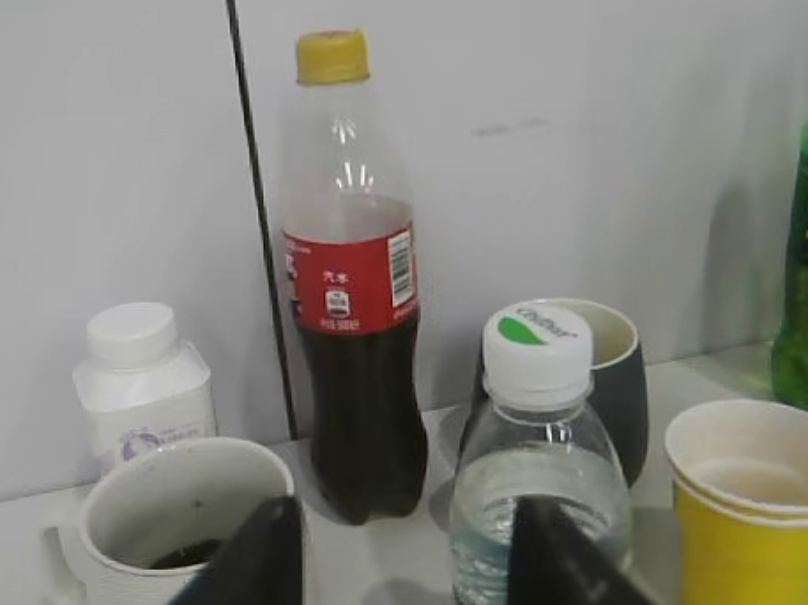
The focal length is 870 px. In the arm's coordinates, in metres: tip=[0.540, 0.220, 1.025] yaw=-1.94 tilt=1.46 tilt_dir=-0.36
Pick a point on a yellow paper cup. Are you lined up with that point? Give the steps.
Yellow paper cup: at (769, 480)
Spot straight below the gripper: below the image
Offset right in the image ≈ 0.143 m
Offset up in the image ≈ 0.203 m
Image right, in the arm's axes = (cos(yaw), sin(yaw)) = (cos(-1.94), sin(-1.94)) = (-0.361, -0.933)
Image up, in the arm's axes = (-sin(yaw), cos(yaw)) = (0.933, -0.361)
Move = offset right × image right + offset up × image up = 0.143 × (-0.361, -0.933) + 0.203 × (0.933, -0.361) = (0.138, -0.207) m
New position = tip + move = (0.540, 0.220) + (0.138, -0.207) = (0.678, 0.013) m
Distance to move = √(0.138² + (-0.207)²) = 0.249 m
Lined up (within 0.02 m)? 0.249 ≥ 0.02, so no
